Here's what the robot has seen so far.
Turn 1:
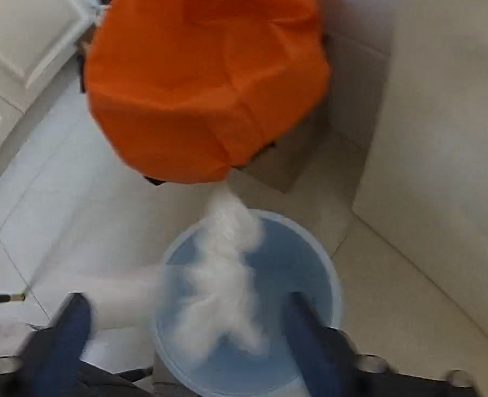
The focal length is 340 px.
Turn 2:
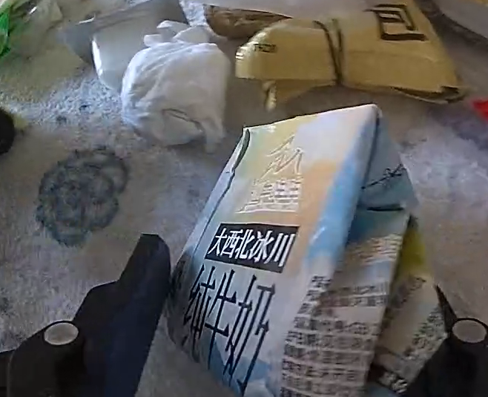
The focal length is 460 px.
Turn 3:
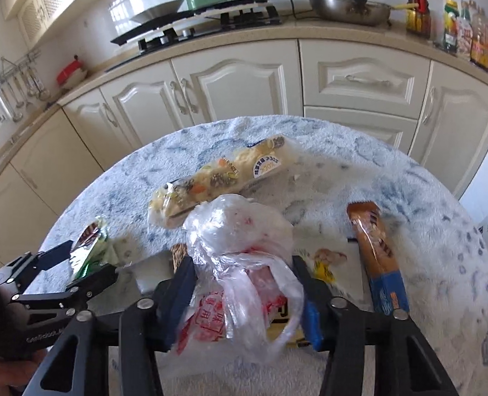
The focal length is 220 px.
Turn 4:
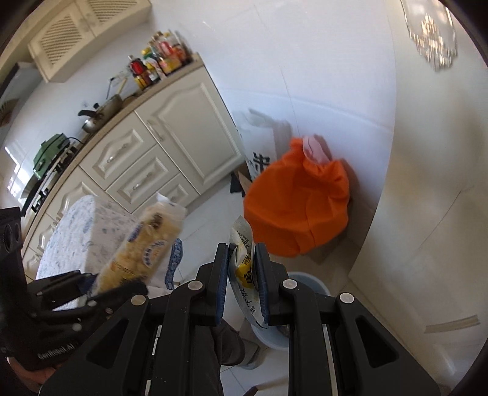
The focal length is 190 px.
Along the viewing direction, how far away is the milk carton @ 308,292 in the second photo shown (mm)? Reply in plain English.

Estimated at 83 mm.

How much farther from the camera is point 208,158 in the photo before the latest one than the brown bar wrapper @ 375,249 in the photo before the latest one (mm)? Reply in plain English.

Roughly 115 mm farther from the camera.

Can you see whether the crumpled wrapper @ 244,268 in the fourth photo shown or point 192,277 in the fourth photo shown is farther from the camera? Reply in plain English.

Farther: point 192,277 in the fourth photo shown

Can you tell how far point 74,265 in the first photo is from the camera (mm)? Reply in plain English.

Looks like 751 mm.

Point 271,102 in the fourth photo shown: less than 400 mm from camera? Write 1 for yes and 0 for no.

0

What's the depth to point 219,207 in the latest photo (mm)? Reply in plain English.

Close to 1166 mm.

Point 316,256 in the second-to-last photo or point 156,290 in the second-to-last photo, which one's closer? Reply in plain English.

Point 156,290 in the second-to-last photo, it seems.

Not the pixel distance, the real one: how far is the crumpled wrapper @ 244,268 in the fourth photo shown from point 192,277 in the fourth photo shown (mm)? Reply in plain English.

It comes to 959 mm.

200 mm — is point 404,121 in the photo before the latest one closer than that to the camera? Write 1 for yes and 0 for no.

0

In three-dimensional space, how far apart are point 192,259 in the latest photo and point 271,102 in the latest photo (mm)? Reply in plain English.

About 879 mm apart.

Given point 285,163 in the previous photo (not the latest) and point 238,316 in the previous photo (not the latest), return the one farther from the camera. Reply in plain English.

That's point 285,163 in the previous photo (not the latest).

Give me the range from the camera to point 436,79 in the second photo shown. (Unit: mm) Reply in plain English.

Looks like 134 mm.

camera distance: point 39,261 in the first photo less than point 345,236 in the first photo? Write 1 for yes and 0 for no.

0

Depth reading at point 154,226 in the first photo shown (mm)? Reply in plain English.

That's 743 mm.

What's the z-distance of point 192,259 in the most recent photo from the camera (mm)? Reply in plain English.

That's 1010 mm.

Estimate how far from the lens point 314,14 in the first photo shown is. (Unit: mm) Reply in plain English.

354 mm or so.

